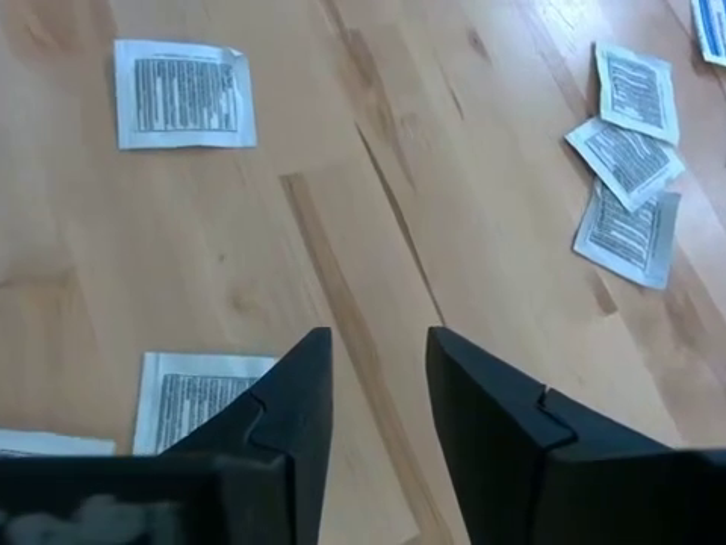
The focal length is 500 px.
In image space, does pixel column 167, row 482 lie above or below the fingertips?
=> Below.
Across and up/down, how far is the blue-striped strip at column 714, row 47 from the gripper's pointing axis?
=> Right by 21.2cm; up by 7.8cm.
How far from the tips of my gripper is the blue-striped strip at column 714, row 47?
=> 32.0cm.
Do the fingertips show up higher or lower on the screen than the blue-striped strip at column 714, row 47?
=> Lower.
